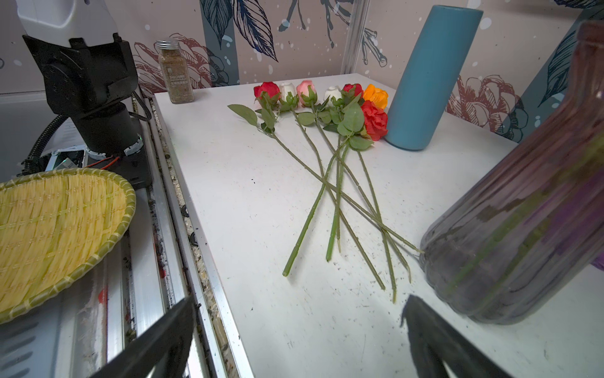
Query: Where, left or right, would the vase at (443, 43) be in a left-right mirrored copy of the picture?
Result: left
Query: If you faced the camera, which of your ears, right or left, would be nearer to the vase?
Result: left
